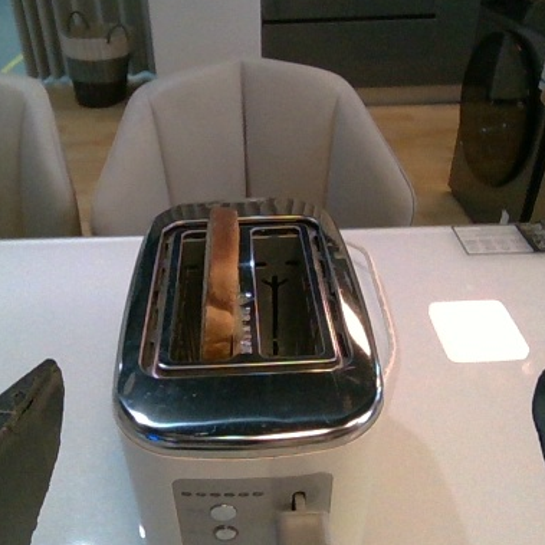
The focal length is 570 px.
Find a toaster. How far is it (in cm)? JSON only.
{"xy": [252, 478], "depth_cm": 29.0}
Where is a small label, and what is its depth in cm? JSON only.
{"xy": [505, 236], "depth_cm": 78.6}
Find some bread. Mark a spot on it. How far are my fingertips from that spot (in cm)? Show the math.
Where the fingertips would meet: pixel (295, 384), depth ≈ 10.0 cm
Bread: pixel (219, 284), depth ≈ 34.3 cm
Ahead = object depth - fingertip depth = 34.3 - 10.0 = 24.3 cm
Right of the fingertips ≈ -2.6 cm
Down from the fingertips ≈ -0.5 cm
Total distance = sqrt(ahead^2 + right^2 + down^2) = sqrt(24.3^2 + (-2.6)^2 + (-0.5)^2) = 24.4 cm
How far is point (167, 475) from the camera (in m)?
0.29
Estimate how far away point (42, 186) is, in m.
0.90
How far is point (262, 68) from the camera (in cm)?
92.1
